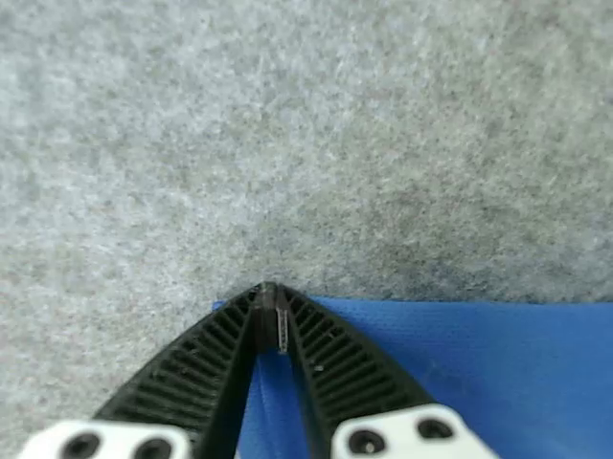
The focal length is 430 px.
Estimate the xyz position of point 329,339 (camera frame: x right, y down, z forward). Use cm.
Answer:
(0.8, 2.7, 10.2)

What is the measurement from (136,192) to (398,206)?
0.07 meters

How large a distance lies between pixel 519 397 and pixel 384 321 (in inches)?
1.78

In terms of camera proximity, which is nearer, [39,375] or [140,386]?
[140,386]

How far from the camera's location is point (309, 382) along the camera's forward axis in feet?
0.29

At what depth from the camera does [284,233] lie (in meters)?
0.12

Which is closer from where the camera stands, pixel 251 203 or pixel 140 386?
pixel 140 386

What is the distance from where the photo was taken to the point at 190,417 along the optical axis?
0.262 ft

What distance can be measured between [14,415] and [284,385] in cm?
8.2

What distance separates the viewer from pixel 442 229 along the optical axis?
0.398ft

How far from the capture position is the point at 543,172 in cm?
11.9

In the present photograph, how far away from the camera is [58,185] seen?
110 millimetres

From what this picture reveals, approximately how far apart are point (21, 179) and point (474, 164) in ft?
0.38

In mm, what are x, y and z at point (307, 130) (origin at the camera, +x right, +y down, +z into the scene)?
(3, -24, 111)

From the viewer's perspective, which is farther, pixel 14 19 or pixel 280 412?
pixel 280 412

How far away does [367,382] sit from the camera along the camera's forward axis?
0.09m

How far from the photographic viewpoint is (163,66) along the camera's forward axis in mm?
104

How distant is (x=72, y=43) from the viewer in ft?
0.33

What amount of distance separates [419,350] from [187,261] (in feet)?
0.23

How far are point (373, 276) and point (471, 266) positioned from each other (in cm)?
2.9

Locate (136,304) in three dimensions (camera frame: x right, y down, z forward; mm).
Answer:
(-44, 22, 121)
